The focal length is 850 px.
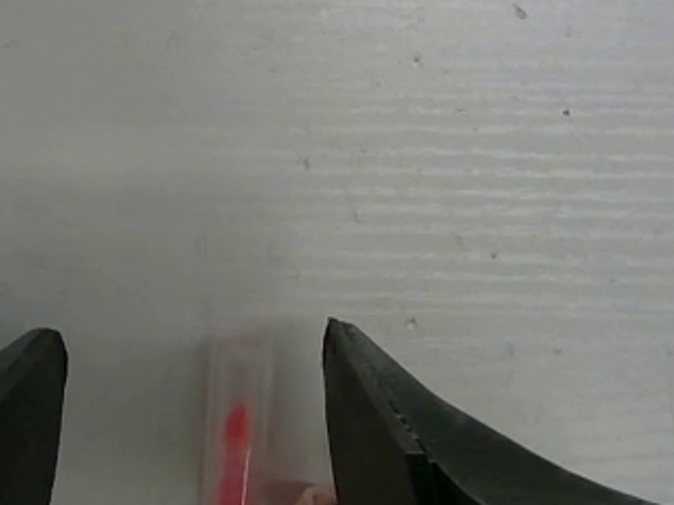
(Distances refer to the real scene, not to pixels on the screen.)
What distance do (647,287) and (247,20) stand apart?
0.096m

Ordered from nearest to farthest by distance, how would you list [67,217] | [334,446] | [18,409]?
[18,409]
[334,446]
[67,217]

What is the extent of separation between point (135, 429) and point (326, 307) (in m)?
0.047

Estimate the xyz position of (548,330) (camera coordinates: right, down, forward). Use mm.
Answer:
(42, 16, 179)

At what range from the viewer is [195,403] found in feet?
0.569

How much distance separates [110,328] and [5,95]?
5.1cm

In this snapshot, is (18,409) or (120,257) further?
(120,257)

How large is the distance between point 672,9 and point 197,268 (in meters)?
0.104

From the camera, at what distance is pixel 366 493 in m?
0.102

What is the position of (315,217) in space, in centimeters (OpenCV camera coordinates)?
(-0.5, -0.7, 16.9)

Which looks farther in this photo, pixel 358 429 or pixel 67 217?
pixel 67 217

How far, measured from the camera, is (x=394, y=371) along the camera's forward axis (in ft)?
0.393

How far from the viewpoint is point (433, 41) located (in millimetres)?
165

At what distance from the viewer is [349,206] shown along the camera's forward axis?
0.169 metres

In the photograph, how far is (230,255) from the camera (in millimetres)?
168

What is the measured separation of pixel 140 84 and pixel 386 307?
0.217 feet

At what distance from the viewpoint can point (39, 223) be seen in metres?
0.163

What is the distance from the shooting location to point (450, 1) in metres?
0.164

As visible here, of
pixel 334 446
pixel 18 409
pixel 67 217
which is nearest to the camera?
pixel 18 409

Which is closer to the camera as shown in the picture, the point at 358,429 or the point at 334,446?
the point at 358,429

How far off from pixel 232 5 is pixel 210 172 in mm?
32

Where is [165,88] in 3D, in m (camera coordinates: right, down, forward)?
(-0.033, -0.032, 0.161)

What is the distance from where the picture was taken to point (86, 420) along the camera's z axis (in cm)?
17.1
